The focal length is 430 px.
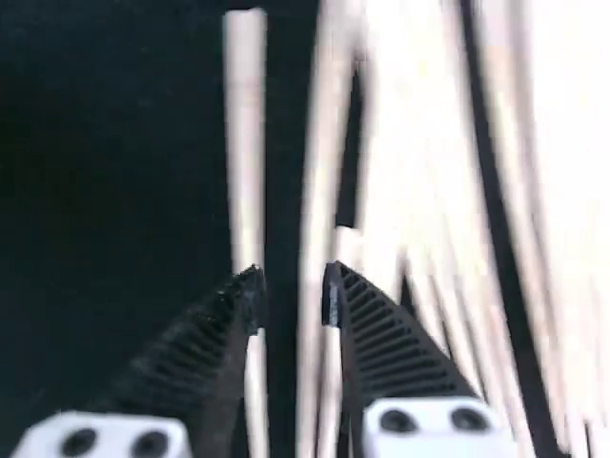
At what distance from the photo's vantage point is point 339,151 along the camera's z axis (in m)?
0.134

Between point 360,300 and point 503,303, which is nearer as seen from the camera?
point 360,300

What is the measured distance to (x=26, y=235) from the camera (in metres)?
0.135

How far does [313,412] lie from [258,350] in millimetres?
29

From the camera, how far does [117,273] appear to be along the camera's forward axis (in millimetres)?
138

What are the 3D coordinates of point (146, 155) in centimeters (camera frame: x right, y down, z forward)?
(-4.7, -2.1, 13.3)

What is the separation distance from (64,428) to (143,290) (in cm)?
6.9

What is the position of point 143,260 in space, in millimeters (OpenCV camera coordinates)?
(-50, 11, 138)

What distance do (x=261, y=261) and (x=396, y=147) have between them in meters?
0.057

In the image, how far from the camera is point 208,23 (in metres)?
0.129

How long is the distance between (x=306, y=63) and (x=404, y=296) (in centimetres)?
8.1

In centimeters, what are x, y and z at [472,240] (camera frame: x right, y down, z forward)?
(5.6, 0.6, 14.1)

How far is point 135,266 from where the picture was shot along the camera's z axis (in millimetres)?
138

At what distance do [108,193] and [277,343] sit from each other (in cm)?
7.2

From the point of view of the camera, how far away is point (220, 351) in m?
0.096

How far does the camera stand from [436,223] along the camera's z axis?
140 mm

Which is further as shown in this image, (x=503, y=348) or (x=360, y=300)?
(x=503, y=348)

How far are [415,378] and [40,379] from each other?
0.122 metres

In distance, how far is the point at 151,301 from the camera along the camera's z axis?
14.0 centimetres

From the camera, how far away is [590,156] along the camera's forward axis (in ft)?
0.457
